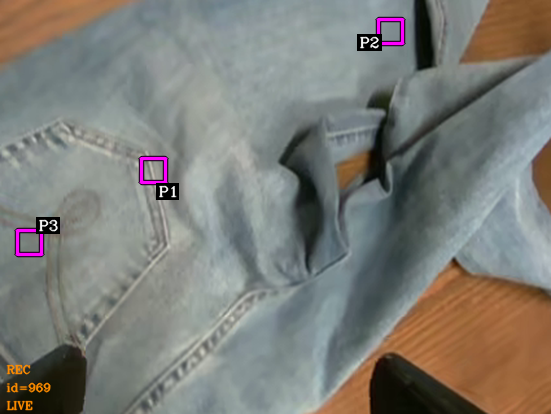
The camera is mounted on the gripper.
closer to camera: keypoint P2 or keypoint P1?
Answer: keypoint P1
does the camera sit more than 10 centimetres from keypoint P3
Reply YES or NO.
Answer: YES.
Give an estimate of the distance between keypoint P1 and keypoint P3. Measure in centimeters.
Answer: 9.4
